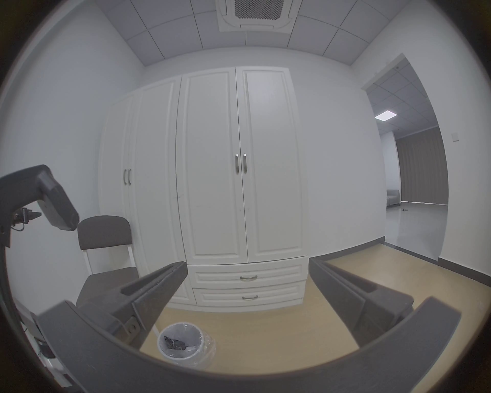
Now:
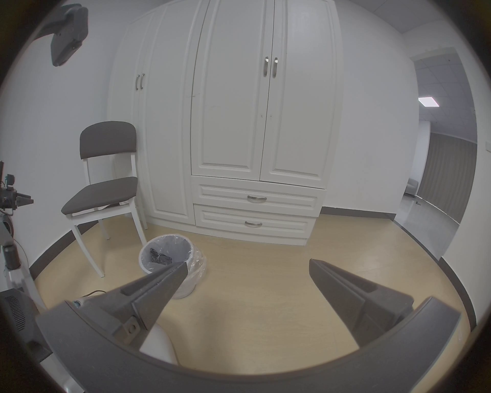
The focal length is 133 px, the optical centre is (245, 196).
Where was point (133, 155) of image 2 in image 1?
[129, 247]
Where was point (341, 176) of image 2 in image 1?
[322, 226]
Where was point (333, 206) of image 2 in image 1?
[322, 254]
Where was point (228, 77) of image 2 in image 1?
[206, 178]
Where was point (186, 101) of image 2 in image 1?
[172, 201]
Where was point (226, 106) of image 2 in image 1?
[209, 205]
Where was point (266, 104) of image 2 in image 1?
[242, 199]
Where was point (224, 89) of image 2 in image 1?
[205, 190]
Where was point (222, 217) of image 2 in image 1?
[221, 296]
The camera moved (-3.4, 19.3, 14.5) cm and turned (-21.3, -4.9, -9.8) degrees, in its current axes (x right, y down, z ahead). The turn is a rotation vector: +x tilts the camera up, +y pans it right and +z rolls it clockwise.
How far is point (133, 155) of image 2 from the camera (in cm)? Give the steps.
Same point in image 1: (129, 247)
Lens distortion: too large to triangulate
Depth by eye: about 67.8 cm
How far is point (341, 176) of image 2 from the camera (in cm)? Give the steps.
Same point in image 1: (322, 226)
Lens distortion: too large to triangulate
Depth by eye: about 116.8 cm
